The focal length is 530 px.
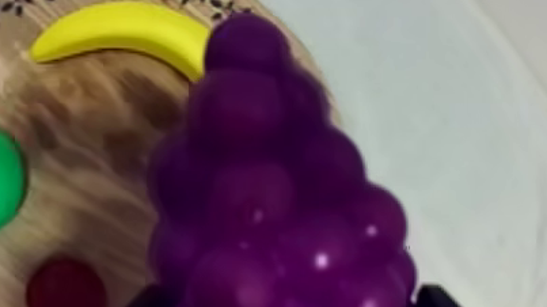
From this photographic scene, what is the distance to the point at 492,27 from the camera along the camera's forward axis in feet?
1.250

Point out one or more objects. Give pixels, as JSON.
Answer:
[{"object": "grapes", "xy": [276, 228]}]

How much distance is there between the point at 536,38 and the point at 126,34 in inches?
12.48

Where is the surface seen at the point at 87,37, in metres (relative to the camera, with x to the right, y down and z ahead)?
(-0.103, -0.064, 0.273)

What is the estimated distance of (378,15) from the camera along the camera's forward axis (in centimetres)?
37.0

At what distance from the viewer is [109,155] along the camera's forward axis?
287mm

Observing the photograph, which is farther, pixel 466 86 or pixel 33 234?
pixel 466 86

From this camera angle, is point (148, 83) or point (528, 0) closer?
point (148, 83)

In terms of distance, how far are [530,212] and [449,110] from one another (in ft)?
0.326

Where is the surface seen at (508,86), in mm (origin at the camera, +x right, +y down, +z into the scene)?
(179, -54, 375)

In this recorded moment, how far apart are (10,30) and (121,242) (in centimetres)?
14.6

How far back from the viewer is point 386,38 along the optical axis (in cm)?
36.6

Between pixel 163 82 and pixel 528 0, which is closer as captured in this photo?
pixel 163 82

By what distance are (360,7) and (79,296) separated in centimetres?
26.9

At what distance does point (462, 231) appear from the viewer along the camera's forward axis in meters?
0.343

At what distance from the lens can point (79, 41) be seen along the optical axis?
27.5cm

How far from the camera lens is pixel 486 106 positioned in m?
0.368

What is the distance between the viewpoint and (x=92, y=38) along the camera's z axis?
0.899 feet
